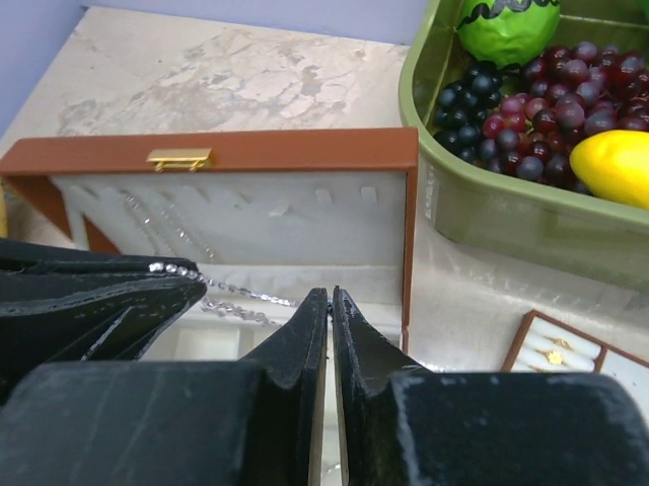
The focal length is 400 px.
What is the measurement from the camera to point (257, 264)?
0.976 feet

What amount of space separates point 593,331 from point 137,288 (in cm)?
36.5

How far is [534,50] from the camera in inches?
13.33

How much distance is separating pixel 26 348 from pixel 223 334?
27.8 centimetres

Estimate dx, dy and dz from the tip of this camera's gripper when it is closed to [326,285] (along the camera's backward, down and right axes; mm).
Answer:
(-154, 9, -4)

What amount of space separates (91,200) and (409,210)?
0.202 m

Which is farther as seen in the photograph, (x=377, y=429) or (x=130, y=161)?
(x=130, y=161)

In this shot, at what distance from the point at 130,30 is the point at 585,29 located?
581 mm

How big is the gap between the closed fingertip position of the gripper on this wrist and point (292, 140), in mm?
88

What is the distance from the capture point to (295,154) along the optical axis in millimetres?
191

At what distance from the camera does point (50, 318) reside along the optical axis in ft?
0.405

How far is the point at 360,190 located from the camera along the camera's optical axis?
219 mm

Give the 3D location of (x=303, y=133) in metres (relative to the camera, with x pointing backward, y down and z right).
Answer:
(-0.199, -0.058, -0.014)

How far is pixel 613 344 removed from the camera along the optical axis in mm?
339

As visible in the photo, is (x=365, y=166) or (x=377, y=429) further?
(x=365, y=166)

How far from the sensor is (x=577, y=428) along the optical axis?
30 mm

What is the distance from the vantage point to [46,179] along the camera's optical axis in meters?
0.237

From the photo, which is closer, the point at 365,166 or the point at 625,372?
the point at 365,166

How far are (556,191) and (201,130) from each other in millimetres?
409

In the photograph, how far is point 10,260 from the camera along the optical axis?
0.123 meters

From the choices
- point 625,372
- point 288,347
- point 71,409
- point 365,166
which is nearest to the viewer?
point 71,409

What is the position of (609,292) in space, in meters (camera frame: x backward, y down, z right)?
(-0.354, 0.039, 0.249)

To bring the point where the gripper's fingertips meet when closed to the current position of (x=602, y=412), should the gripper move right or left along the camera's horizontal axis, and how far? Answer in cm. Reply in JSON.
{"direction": "right", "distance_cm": 2.3}

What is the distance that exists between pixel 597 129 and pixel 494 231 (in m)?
0.108

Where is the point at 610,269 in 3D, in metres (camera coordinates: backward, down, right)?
(-0.314, 0.016, 0.222)

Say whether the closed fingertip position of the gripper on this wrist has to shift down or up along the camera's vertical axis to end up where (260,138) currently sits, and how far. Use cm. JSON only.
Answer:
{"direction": "up", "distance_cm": 7.4}

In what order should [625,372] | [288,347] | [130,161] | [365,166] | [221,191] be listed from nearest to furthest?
[288,347] < [365,166] < [130,161] < [221,191] < [625,372]
